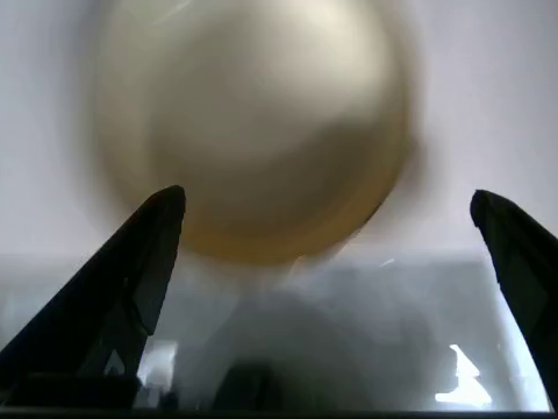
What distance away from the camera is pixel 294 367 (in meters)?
0.610

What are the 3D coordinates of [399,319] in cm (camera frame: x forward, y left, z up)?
(57.5, -18.6, -16.9)

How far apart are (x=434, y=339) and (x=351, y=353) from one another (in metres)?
0.128

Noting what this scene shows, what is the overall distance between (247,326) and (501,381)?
39.7 cm

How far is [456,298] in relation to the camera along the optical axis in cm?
55.8

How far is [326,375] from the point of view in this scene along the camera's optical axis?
1.967 ft

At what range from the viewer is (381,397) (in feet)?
1.906

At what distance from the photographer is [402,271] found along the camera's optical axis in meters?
0.572

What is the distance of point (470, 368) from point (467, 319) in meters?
0.074

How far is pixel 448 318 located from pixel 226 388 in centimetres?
37.3

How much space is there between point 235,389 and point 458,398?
0.349 metres

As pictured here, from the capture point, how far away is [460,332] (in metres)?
0.557

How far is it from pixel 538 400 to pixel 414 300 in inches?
9.55

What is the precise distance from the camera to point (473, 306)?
55.3cm

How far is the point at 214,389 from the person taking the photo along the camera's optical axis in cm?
63.8

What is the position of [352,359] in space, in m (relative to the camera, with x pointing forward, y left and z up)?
(0.590, -0.116, -0.234)

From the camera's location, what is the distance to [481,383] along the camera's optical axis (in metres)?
0.553

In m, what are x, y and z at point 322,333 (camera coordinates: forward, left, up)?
(0.600, -0.070, -0.196)
